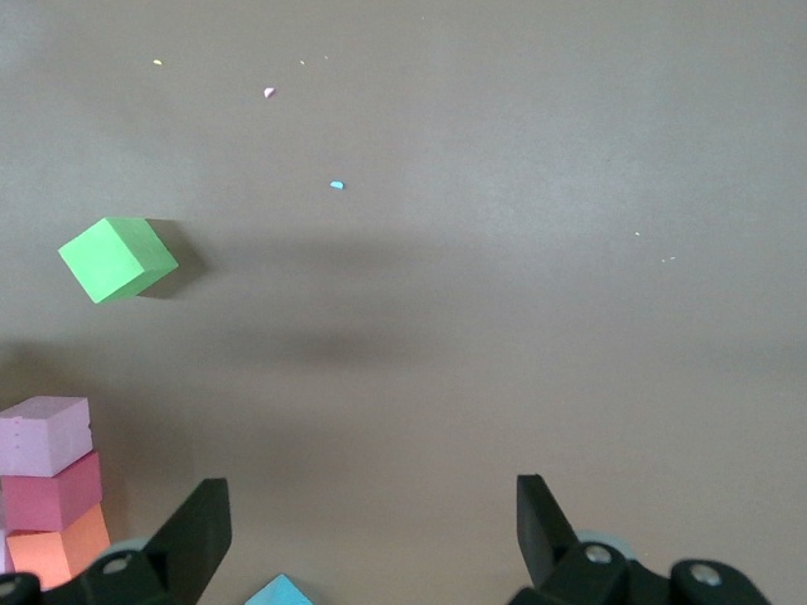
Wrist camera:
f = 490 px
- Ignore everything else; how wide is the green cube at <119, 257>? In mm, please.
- 80 mm
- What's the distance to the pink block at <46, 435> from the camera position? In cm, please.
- 47.5 cm
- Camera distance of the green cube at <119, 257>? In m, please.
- 0.437 m
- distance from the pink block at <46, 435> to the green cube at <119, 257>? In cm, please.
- 20.0 cm
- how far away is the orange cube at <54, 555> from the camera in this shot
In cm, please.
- 49.4 cm
